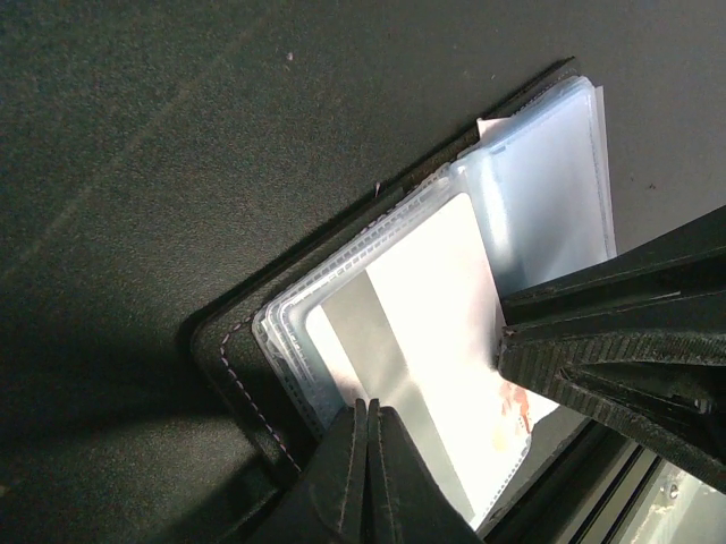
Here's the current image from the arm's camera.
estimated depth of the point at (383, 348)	0.099 m
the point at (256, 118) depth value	0.081 m
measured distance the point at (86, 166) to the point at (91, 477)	0.048 m
